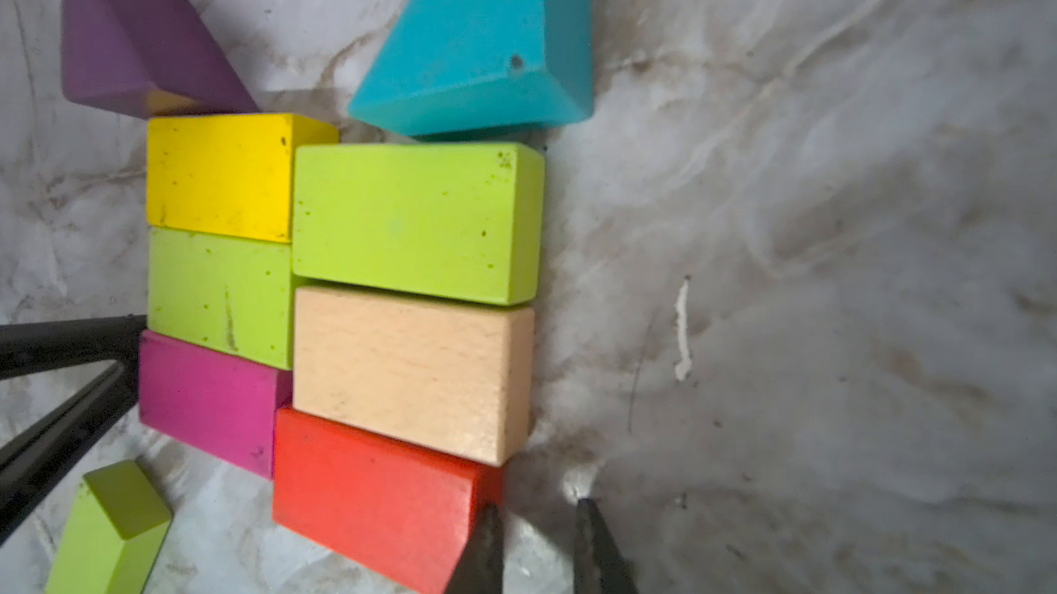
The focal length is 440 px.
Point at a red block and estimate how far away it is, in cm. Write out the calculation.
Location: (385, 499)
Edge pixels: (358, 562), (394, 439)
Size in the image = √((394 − 358)² + (562 − 439)²) = 128 px
Physical size ≈ 3.0 cm
Distance = focal length × physical size / size in the image = 440 × 3.0 / 128 = 10.3 cm
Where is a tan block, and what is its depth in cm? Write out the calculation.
Location: (407, 367)
Edge pixels: (403, 439), (419, 297)
Size in the image = √((419 − 403)² + (439 − 297)²) = 143 px
Physical size ≈ 3.0 cm
Distance = focal length × physical size / size in the image = 440 × 3.0 / 143 = 9.2 cm
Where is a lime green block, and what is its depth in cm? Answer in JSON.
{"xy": [420, 218], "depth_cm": 9.2}
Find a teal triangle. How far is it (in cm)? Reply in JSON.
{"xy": [485, 58], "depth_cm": 7.0}
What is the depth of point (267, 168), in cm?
10.9
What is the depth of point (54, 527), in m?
0.190
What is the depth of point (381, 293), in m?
0.101
